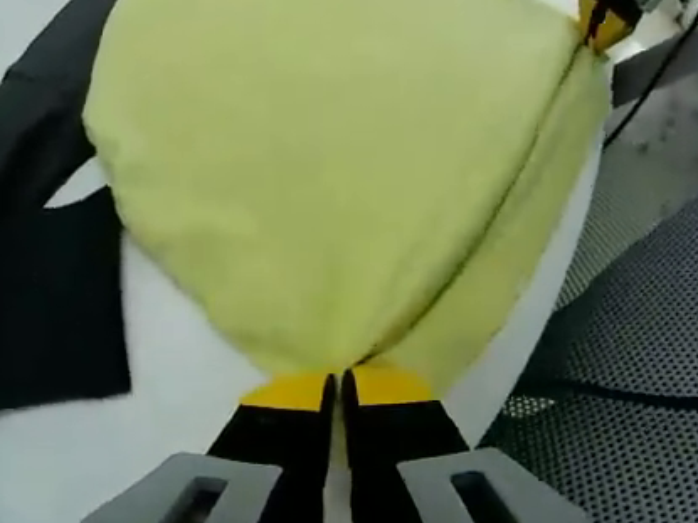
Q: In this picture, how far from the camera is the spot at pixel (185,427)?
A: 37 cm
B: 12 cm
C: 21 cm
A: B
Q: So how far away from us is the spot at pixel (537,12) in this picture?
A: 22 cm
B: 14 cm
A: A
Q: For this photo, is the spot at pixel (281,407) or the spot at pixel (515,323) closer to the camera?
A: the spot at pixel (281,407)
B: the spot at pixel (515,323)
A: A
